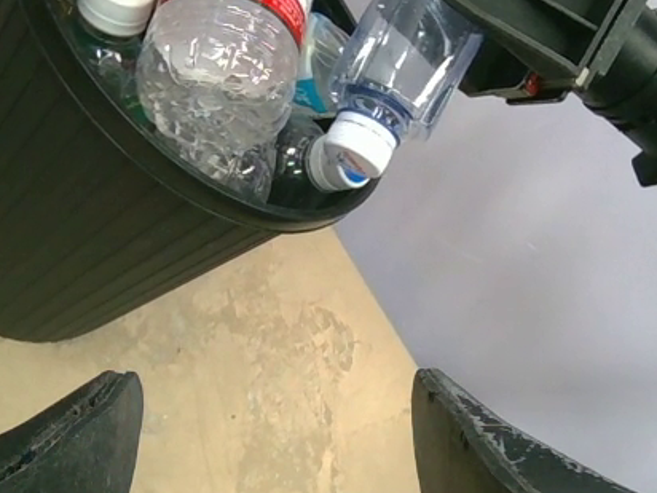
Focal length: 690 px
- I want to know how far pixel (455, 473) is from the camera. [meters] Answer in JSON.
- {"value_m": 0.105}
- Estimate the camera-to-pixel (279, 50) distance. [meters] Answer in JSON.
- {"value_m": 0.272}
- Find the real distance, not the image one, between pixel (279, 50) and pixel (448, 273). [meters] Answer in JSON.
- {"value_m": 0.584}
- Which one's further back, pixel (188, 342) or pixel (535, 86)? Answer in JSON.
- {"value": "pixel (188, 342)"}
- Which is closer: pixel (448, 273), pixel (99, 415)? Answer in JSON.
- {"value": "pixel (99, 415)"}
